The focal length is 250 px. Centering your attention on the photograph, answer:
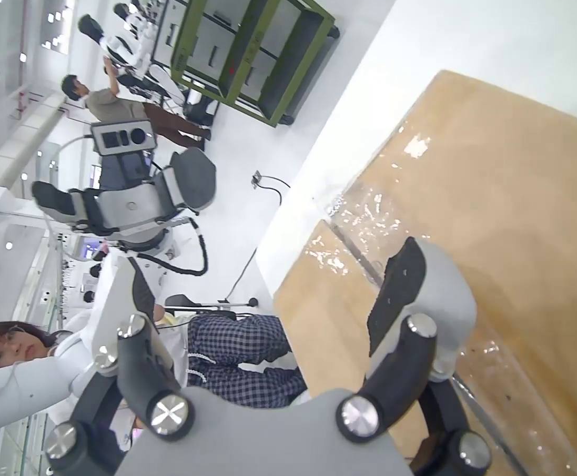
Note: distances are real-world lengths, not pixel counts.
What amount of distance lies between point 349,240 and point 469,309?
4.70 inches

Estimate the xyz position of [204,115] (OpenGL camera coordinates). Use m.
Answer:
(-0.942, 1.340, -2.720)

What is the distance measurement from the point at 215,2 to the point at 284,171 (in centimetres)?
93.4

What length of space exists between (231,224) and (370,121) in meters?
1.843

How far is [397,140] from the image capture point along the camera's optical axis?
0.164 metres

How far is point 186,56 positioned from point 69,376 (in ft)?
4.657

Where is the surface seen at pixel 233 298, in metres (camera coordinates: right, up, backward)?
(-0.432, -0.463, -1.893)

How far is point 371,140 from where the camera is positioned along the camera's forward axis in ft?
1.267

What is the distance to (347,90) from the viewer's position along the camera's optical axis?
0.436 metres

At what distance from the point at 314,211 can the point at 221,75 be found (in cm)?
145.3

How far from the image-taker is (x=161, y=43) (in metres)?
1.313

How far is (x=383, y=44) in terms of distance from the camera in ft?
1.264

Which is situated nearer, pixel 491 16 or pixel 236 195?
pixel 491 16

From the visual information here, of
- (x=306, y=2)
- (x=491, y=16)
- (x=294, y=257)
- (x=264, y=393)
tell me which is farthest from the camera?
(x=306, y=2)

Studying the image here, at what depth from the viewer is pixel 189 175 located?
24.1cm

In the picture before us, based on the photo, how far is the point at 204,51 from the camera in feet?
4.527

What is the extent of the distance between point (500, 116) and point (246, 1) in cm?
166.8

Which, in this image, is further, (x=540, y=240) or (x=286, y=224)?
(x=286, y=224)

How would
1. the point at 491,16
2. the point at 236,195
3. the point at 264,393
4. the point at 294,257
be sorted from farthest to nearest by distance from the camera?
the point at 236,195
the point at 264,393
the point at 294,257
the point at 491,16

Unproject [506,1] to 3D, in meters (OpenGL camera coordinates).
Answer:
(0.236, 0.256, -0.251)

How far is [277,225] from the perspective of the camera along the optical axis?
1.862 feet

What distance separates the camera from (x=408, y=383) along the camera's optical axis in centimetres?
6.2

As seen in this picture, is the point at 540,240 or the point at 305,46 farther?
the point at 305,46
